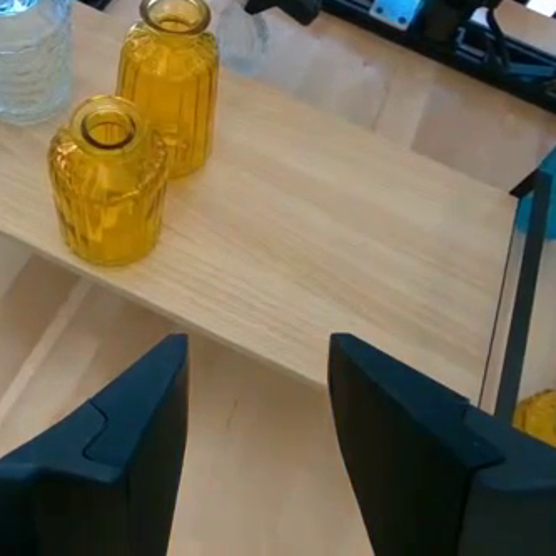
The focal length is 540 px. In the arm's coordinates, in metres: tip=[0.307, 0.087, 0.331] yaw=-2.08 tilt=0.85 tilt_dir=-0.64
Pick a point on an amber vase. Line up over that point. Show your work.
Amber vase: at (166, 80)
Where the gripper would land: (153, 499)
Gap right in the image ≈ -0.017 m, after correcting for the viewing angle (in raw pixels, the point is right of the landing spot)
Gap up in the image ≈ 0.186 m
Image right, in the arm's axes = (cos(yaw), sin(yaw)) = (cos(-2.08), sin(-2.08)) = (-0.487, -0.873)
Image up, in the arm's axes = (-sin(yaw), cos(yaw)) = (0.873, -0.487)
Move = gap right · image right + gap up · image up = -0.017 · (-0.487, -0.873) + 0.186 · (0.873, -0.487) = (0.171, -0.076) m
Target = tip + move = (0.307, 0.087) + (0.171, -0.076) = (0.478, 0.011) m
Length of the move = √(0.171² + (-0.076)²) = 0.187 m
Lined up before the move (within 0.02 m)? 0.187 ≥ 0.02, so no
